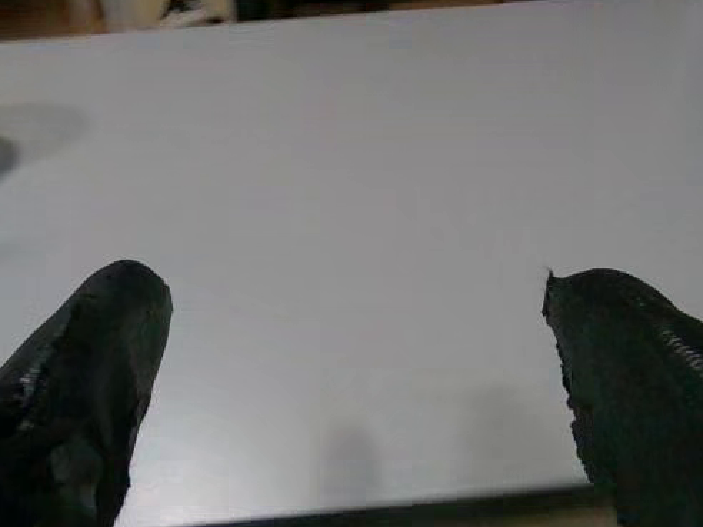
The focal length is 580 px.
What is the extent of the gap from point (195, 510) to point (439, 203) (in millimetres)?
208

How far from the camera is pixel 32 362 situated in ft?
0.216

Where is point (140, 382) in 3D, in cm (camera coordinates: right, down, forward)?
(-3.2, 1.8, 8.6)

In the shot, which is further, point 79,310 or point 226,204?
point 226,204

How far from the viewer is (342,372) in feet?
0.735

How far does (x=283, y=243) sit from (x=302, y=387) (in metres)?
0.099

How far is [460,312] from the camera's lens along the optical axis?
25.1 cm

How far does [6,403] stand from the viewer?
0.198 ft

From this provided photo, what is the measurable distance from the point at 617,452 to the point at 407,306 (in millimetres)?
172

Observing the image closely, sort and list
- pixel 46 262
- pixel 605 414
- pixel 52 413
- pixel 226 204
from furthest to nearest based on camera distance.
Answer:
pixel 226 204, pixel 46 262, pixel 605 414, pixel 52 413

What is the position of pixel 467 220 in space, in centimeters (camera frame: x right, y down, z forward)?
(6.1, -2.2, 31.1)

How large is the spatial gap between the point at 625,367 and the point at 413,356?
151 millimetres

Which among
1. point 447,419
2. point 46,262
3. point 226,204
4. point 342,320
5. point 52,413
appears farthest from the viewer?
point 226,204

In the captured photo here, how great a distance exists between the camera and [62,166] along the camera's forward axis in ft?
1.257

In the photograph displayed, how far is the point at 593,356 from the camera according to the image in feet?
0.292

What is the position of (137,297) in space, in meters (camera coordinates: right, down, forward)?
(-0.034, 0.005, 0.090)

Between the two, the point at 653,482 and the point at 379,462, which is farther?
the point at 379,462

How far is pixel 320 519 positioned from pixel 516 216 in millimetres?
196

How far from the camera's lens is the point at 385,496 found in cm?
18.4

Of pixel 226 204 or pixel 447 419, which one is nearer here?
pixel 447 419

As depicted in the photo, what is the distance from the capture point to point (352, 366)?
0.227 m

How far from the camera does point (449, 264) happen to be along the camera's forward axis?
27.8cm
